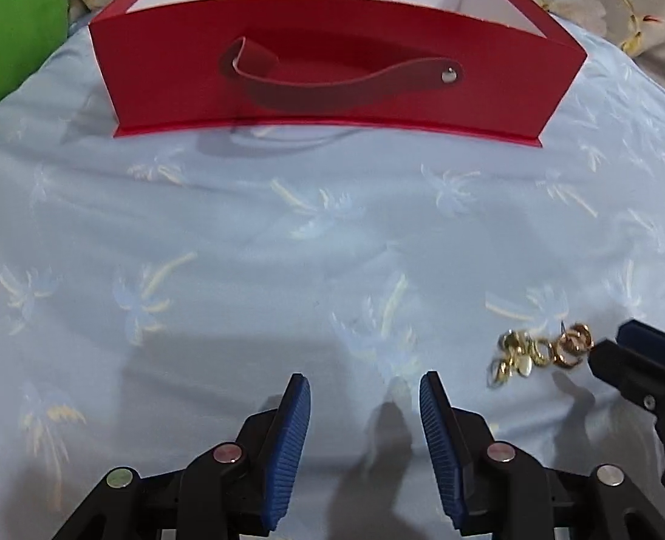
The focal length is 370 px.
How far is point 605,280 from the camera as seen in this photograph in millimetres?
182

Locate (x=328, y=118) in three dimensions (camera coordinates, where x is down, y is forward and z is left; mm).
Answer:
(-103, 240, 4)

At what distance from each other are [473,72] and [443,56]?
0.083ft

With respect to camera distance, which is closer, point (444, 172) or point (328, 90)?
point (328, 90)

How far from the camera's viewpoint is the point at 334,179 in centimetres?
20.6

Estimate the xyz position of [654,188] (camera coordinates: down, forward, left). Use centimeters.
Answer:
(-8.5, 25.7, -31.1)

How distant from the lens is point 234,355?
0.472 feet

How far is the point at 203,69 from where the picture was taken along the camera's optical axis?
7.75 inches

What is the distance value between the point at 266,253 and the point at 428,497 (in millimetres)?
126

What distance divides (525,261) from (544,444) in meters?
0.098

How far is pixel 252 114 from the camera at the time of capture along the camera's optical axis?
0.764ft

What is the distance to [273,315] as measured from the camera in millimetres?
155

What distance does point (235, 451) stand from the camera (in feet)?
0.258

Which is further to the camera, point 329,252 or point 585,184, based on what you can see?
point 585,184

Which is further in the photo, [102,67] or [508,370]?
[102,67]

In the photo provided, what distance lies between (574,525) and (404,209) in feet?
0.554

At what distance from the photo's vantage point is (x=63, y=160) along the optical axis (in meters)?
0.208

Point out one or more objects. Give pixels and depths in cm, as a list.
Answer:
- open red box (338, 72): 20.8 cm
